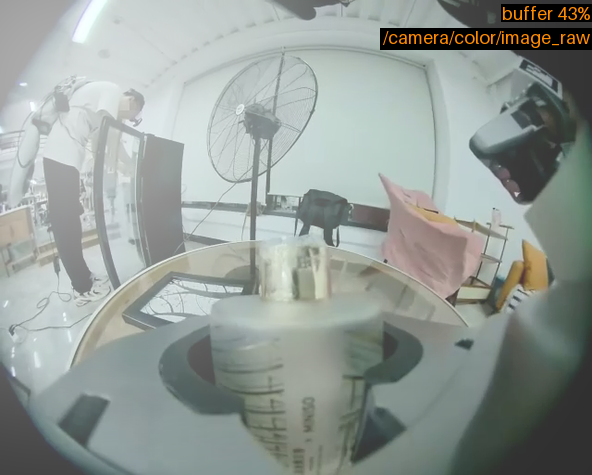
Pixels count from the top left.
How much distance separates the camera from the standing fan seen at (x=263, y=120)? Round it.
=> Around 0.6 m.
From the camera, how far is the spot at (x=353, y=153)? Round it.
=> About 1.2 m.
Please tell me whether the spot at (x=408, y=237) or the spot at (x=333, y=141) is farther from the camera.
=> It's the spot at (x=333, y=141).
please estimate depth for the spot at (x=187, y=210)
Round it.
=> It's about 1.7 m away.
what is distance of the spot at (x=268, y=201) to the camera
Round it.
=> Depth: 1.6 m.
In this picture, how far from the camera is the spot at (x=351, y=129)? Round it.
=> Depth: 1.1 m.
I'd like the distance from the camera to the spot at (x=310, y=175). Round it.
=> About 1.4 m from the camera.
